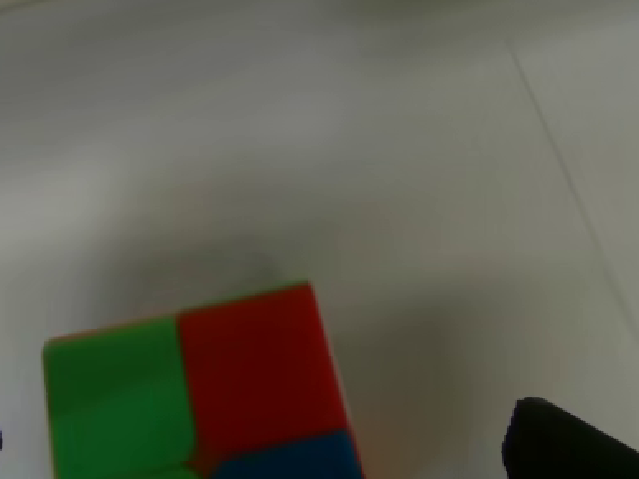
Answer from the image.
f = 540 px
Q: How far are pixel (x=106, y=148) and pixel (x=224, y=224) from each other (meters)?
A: 0.049 m
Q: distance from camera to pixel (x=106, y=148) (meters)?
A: 0.173 m
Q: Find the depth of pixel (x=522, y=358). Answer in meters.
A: 0.163 m
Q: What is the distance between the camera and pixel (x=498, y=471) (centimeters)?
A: 15.4 cm
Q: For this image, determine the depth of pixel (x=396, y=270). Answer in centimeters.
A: 16.8 cm
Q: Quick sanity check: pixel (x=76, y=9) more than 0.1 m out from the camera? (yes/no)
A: Yes
